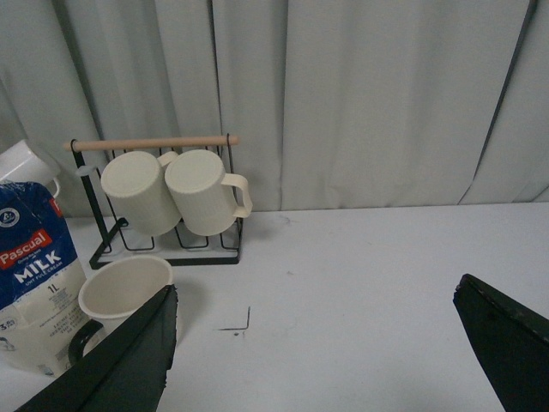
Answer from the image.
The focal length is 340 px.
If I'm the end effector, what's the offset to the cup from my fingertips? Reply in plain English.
Move 0.186 m to the left, 0.212 m down and 0.218 m forward.
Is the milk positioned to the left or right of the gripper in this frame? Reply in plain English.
Hmm, left.
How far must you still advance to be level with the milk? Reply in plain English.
That'd be 0.150 m.
